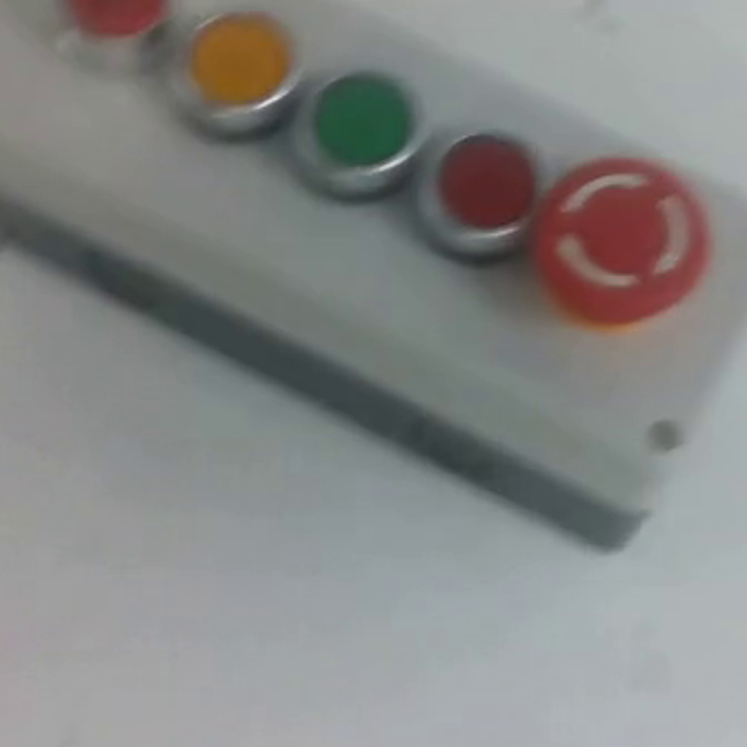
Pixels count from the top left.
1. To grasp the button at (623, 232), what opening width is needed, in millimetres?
around 41 millimetres
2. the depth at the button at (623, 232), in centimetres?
around 30.4 centimetres
